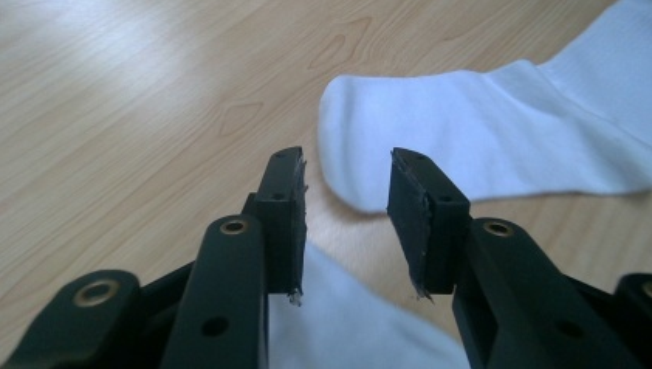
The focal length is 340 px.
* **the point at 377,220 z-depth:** 16.1 centimeters
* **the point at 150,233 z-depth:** 15.8 centimeters
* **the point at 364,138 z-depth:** 17.9 centimeters
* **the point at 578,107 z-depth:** 19.3 centimeters
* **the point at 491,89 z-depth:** 19.8 centimeters
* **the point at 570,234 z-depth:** 16.0 centimeters
